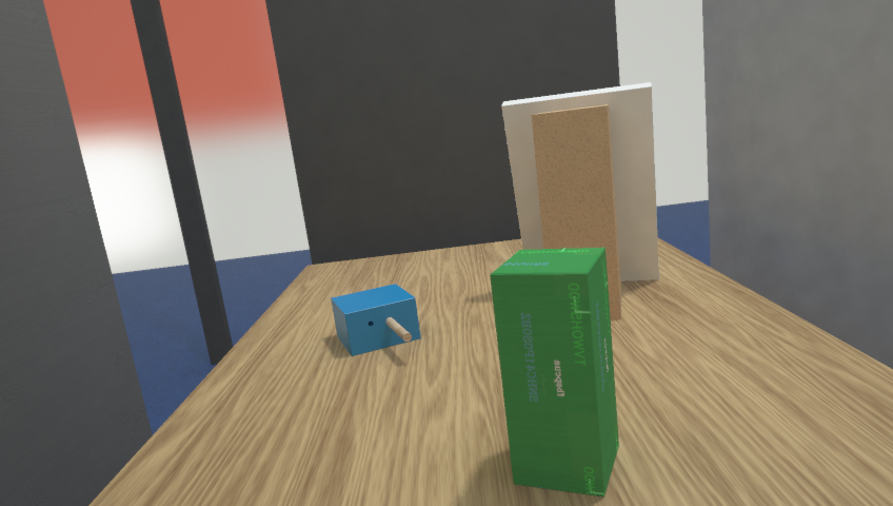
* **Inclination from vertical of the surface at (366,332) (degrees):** 0
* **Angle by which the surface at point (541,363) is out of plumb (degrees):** 0
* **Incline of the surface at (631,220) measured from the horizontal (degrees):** 76
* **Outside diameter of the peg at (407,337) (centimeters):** 0.8
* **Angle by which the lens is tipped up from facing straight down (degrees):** 78
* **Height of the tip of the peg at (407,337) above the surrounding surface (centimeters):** 5.6
